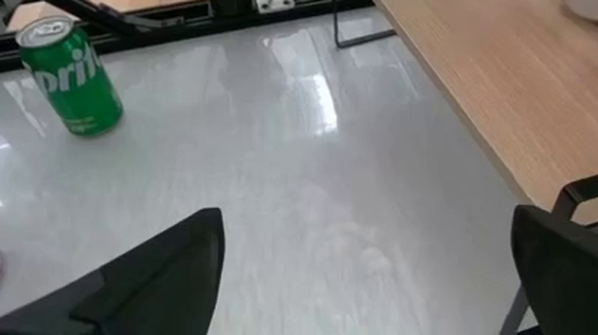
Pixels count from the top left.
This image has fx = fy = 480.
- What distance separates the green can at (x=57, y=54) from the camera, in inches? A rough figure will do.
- About 18 in.
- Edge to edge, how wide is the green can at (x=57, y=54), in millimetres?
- It's about 65 mm across.
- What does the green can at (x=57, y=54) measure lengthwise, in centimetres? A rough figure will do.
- It measures roughly 13 cm.
